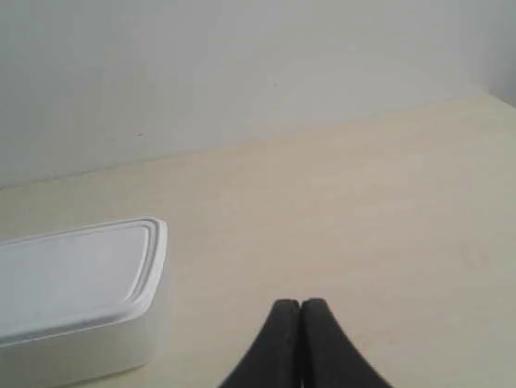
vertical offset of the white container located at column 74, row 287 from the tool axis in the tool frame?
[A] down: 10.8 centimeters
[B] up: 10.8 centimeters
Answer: [A] down: 10.8 centimeters
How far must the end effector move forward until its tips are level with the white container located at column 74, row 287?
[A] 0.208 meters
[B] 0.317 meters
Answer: [A] 0.208 meters
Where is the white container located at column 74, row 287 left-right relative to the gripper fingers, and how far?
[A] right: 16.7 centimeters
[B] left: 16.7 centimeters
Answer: [B] left: 16.7 centimeters
